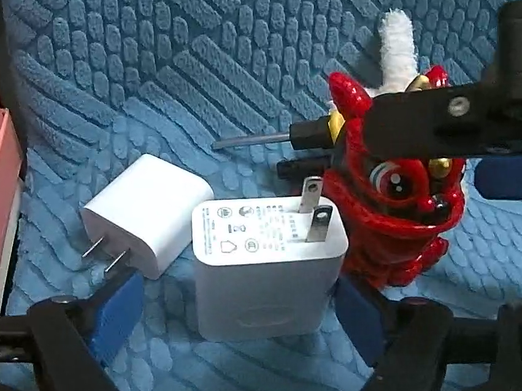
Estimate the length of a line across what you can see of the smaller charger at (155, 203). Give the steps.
Physical size ~ 5.1 cm
Edges: (110, 253), (185, 171)
Apparent size = sqrt((185 - 110)**2 + (253 - 171)**2) = 111 px
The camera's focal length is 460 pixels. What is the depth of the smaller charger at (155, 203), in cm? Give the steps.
Distance from the camera = focal length * physical size / apparent size = 460 * 5.1 / 111 = 21.1 cm
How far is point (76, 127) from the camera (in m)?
0.232
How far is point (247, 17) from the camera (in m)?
0.228
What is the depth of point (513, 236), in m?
0.224
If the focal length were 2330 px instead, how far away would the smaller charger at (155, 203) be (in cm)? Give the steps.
Distance from the camera = focal length * physical size / apparent size = 2330 * 5.1 / 111 = 107.1 cm
